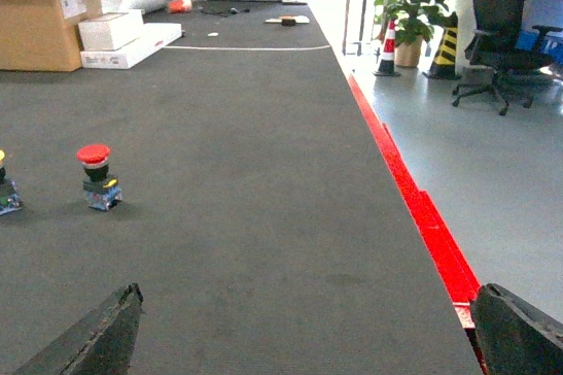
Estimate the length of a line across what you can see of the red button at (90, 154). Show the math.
Real span ≈ 3.8 cm
Edges: (76, 154), (109, 154)
Apparent span = 109 − 76 = 33 px
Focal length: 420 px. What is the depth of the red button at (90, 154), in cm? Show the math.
Distance from the camera = focal length × real span / apparent span = 420 × 3.8 / 33 = 48.4 cm
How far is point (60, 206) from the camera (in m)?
0.54
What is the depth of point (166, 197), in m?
0.57
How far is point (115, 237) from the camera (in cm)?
48.5
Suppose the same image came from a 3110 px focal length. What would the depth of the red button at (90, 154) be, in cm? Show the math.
Distance from the camera = focal length × real span / apparent span = 3110 × 3.8 / 33 = 358.1 cm
